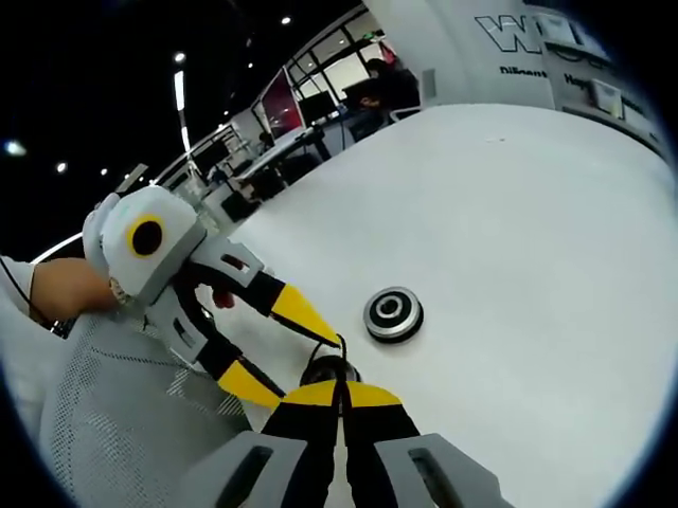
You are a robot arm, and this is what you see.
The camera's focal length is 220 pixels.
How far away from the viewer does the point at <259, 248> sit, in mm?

377 millimetres

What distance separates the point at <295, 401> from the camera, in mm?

79 millimetres

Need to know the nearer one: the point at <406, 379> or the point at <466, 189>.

the point at <406, 379>

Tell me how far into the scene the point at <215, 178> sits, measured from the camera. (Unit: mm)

2789 millimetres

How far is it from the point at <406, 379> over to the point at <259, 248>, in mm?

328 millimetres

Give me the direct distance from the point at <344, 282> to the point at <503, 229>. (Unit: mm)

172 millimetres

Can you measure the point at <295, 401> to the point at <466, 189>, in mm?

289 millimetres

